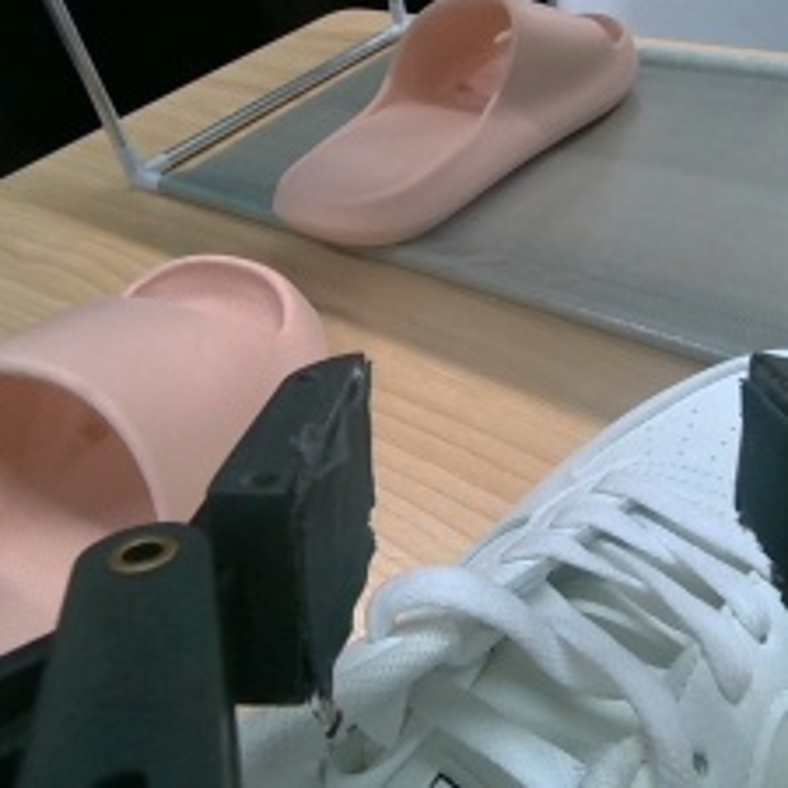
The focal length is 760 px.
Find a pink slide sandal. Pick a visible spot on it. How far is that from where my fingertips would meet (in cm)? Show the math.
Where the fingertips would meet: at (551, 410), depth ≈ 11.2 cm
Pink slide sandal: at (513, 71), depth ≈ 38.3 cm
Ahead = object depth − fingertip depth = 38.3 − 11.2 = 27.1 cm
Right of the fingertips ≈ 0.2 cm
Down from the fingertips ≈ -15.5 cm
Distance = √(ahead² + right² + down²) = √(27.1² + 0.2² + (-15.5)²) = 31.2 cm
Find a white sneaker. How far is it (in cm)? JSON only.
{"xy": [593, 656], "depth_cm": 12.1}
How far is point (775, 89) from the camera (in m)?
0.446
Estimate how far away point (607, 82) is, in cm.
43.3
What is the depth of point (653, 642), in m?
0.138
